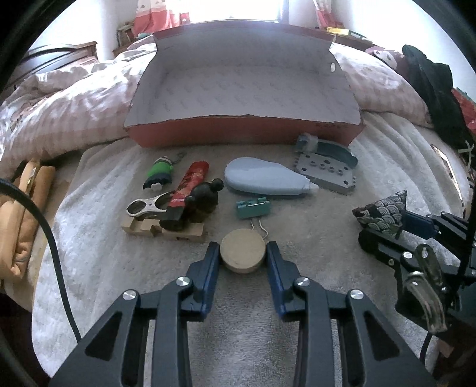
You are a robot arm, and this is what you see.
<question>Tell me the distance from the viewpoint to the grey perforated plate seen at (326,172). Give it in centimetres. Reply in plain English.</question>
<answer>Measured from the camera, the grey perforated plate seen at (326,172) is 16.9 cm away.</answer>
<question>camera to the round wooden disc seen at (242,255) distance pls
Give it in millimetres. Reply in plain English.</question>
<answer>From the lens, the round wooden disc seen at (242,255) is about 113 mm away.</answer>
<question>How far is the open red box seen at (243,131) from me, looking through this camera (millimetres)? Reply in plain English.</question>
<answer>From the lens, the open red box seen at (243,131) is about 182 mm away.</answer>
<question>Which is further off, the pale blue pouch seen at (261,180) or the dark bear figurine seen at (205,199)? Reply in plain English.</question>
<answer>Of the pale blue pouch seen at (261,180) and the dark bear figurine seen at (205,199), the one sitting further away is the pale blue pouch.</answer>
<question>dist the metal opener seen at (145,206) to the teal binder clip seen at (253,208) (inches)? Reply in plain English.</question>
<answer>The segment joining the metal opener seen at (145,206) and the teal binder clip seen at (253,208) has a length of 3.7 in.</answer>
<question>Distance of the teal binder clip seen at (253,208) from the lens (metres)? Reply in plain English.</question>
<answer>The estimated depth of the teal binder clip seen at (253,208) from the camera is 0.141 m.</answer>
